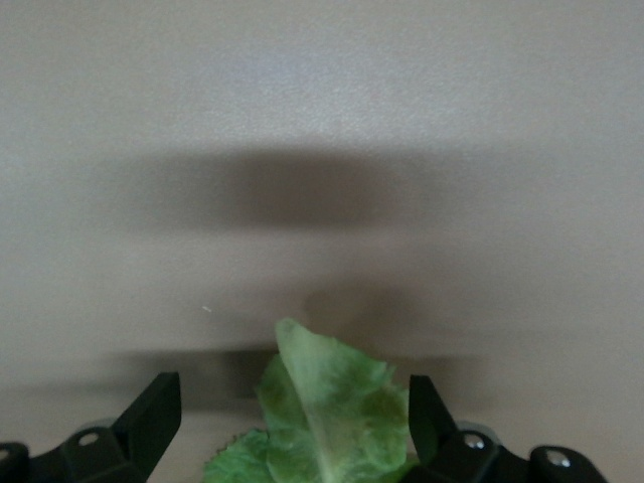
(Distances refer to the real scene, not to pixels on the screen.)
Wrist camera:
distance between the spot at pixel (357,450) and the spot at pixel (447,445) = 55 mm
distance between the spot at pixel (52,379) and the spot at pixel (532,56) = 230 mm
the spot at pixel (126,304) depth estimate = 158 mm
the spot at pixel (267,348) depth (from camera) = 161 mm
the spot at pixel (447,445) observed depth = 104 mm
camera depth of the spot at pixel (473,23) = 134 mm
